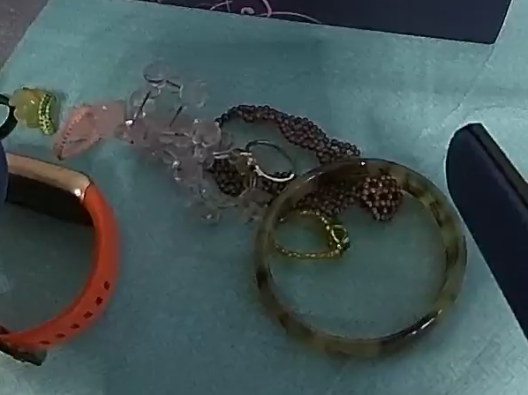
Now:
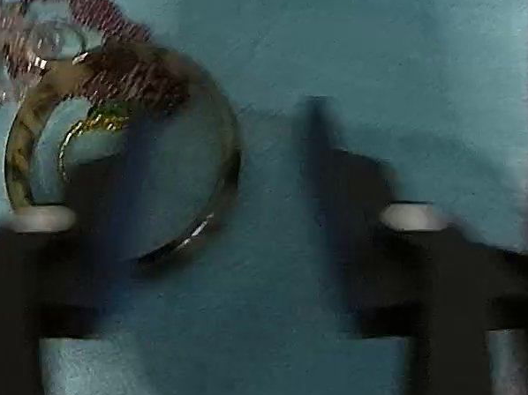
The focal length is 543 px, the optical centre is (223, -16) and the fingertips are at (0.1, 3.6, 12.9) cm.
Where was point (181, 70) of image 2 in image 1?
[404, 182]
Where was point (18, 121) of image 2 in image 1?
[264, 230]
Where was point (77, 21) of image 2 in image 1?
[285, 140]
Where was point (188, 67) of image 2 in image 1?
[412, 179]
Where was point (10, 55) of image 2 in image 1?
[229, 171]
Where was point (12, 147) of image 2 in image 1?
[260, 253]
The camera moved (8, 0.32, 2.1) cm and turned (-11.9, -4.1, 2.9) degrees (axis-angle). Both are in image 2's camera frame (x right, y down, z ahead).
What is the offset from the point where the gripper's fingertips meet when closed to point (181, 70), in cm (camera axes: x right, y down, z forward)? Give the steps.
Match in image 1: (404, 182)
Lens distortion: large, but it has little effect on this depth
Without the rotation = (404, 182) rotated by (11.9, 4.1, -2.9) degrees = (445, 55)
Parallax in x = 445 - 181 = 264 px
Pixels from centre = 445 - 223 = 222 px
Depth = (focal length × move right - pixels from centre × move ahead) / parallax = (543 × 8 - 222 × 2.1) / 264 = (4344 - 466.2) / 264 = 3877.8 / 264 = 14.7 cm
Right of the camera = (x - centre x) × depth / focal length = (181 - 223) × 14.7 / 543 = -1.1 cm
Down from the camera = (y - centre y) × depth / focal length = (70 - (-16)) × 14.7 / 543 = 2.3 cm
Offset = (right, down, depth) - fingertips = (-1.1, 2.3, 14.7) - (0.1, 3.6, 12.9) = (-1.2, -1.3, 1.8) cm
If I closed now, would that point be between the fingertips? no
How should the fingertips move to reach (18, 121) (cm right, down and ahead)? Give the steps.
Match in image 1: (264, 230)
Lens distortion: large, but it has little effect on this depth
Without the rotation = (264, 230) rotated by (11.9, 4.1, -2.9) degrees = (308, 102)
Parallax in x = 308 - 18 = 290 px
Pixels from centre = 308 - 223 = 85 px
Depth = (focal length × move right - pixels from centre × move ahead) / parallax = (543 × 8 - 85 × 2.1) / 290 = (4344 - 178.5) / 290 = 4165.5 / 290 = 14.4 cm
Right of the camera ≈ -5.9 cm
Down from the camera ≈ 3.9 cm
Offset = (right, down, depth) - fingertips = (-5.9, 3.9, 14.4) - (0.1, 3.6, 12.9) = (-6.0, 0.3, 1.5) cm
If I closed now, would that point be between the fingertips? no
